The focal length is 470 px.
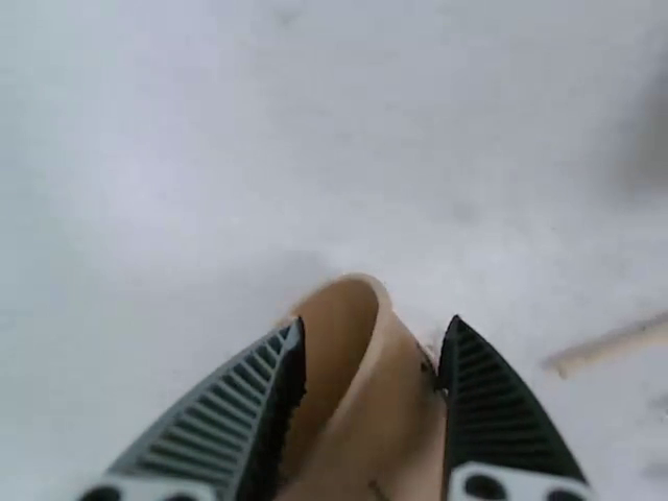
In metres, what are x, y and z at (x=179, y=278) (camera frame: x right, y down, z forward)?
(-0.054, 0.009, 0.163)

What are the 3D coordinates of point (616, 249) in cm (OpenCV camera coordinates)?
(8.6, -0.1, 14.4)

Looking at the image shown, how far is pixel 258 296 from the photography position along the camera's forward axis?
163 millimetres

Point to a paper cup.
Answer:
[350, 397]

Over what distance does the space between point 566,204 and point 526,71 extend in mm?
40

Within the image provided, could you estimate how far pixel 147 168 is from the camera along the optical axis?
0.497ft

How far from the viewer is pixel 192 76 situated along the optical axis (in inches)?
5.55

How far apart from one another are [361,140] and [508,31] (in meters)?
0.049

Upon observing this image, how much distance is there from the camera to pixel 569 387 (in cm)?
16.1

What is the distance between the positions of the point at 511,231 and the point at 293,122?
0.075 m

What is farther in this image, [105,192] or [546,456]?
[105,192]

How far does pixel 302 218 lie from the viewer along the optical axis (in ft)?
0.498

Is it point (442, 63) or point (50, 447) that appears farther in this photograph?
point (50, 447)

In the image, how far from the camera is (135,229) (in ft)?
0.521

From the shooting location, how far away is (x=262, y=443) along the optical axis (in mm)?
88

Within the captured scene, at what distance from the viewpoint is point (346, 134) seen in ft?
0.465

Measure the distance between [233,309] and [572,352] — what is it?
4.54 inches
